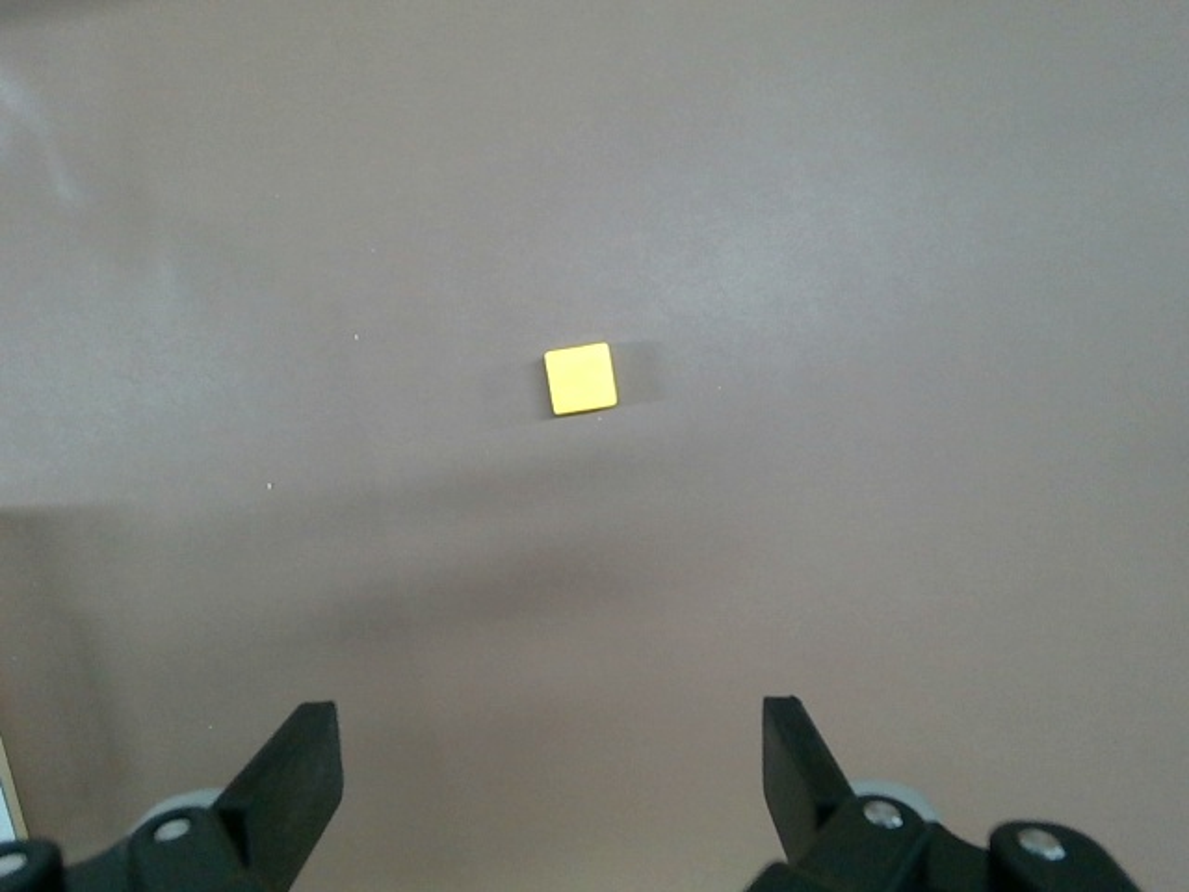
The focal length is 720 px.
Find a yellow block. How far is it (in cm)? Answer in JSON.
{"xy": [580, 372], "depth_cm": 56.2}
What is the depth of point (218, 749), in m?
0.666
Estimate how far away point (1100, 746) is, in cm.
62.2
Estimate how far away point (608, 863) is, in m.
0.661
